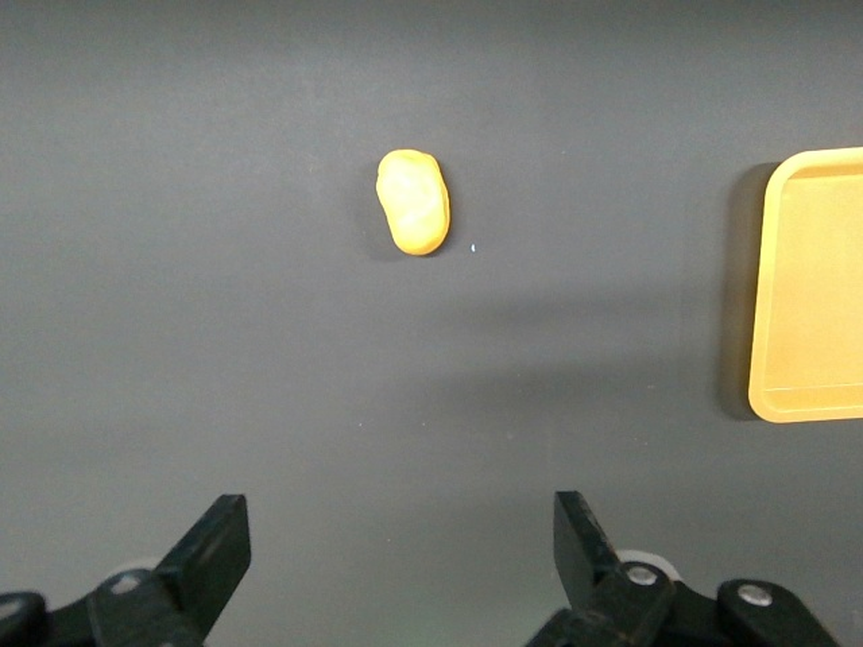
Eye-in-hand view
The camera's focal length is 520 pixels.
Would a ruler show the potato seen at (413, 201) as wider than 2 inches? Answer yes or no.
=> yes
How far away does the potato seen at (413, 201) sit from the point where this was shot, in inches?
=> Somewhere near 18.2 inches.
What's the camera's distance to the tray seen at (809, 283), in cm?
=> Maybe 51.6 centimeters.
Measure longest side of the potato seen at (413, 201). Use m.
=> Around 0.096 meters long.
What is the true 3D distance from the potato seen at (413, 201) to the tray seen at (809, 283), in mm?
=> My estimate is 402 millimeters.
